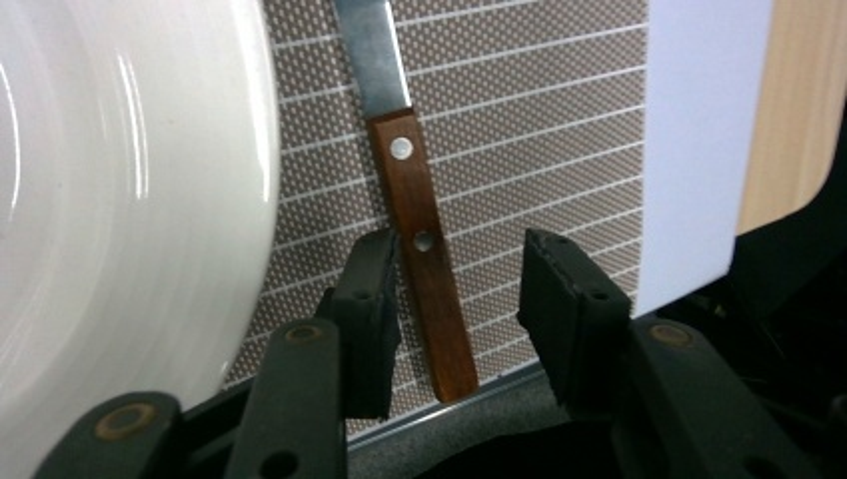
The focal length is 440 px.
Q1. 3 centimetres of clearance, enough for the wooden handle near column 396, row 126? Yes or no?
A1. yes

